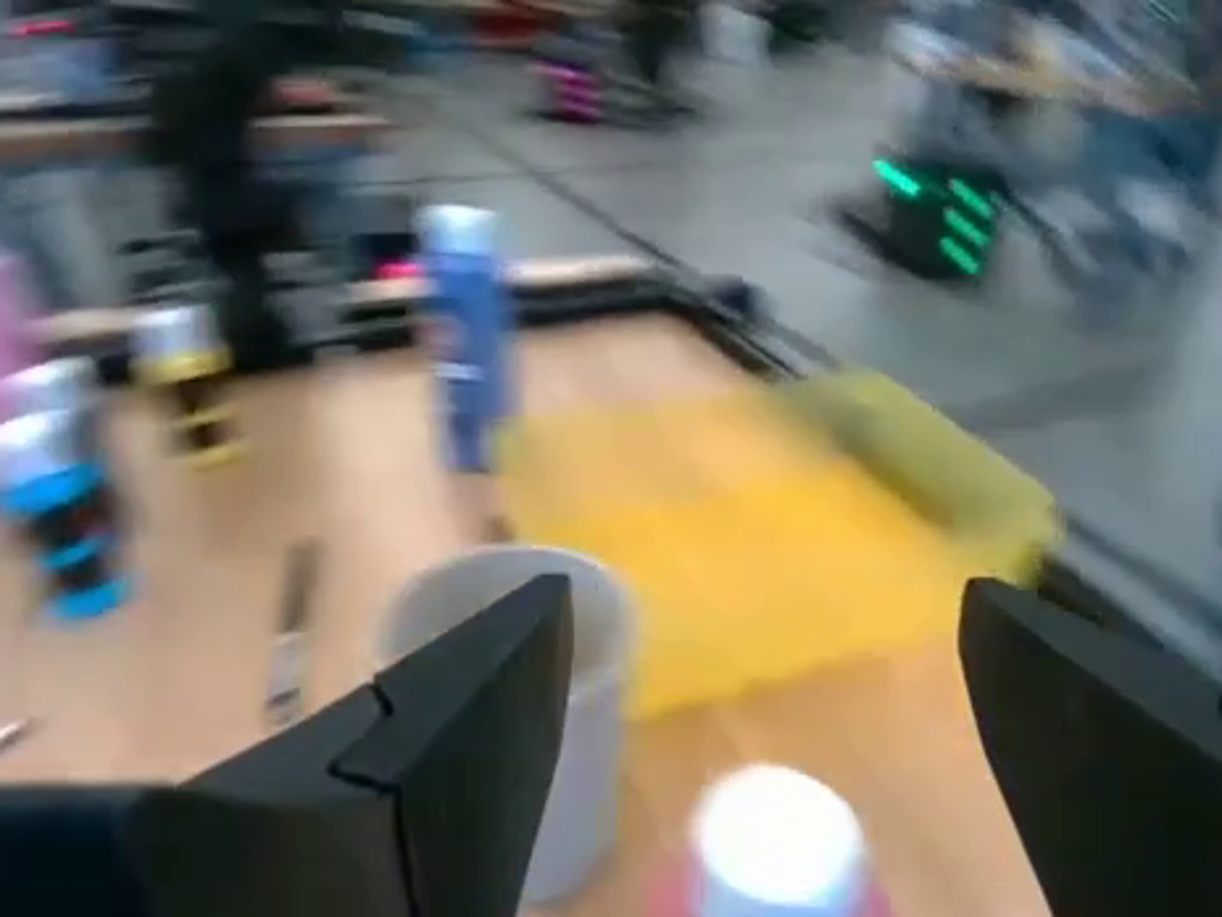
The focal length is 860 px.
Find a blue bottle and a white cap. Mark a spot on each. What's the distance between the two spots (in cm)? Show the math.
Blue bottle: at (470, 320), depth: about 50.9 cm
White cap: at (772, 833), depth: about 14.9 cm
Difference in the image plane: about 21.2 cm
Depth difference = 50.9 - 14.9 = 36.0 cm
Distance = sqrt(difference in the image plane^2 + depth difference^2) = sqrt(21.2^2 + 36.0^2) = 41.8 cm
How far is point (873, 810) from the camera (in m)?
0.34
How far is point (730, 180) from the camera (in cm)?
503.7
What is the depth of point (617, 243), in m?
3.87
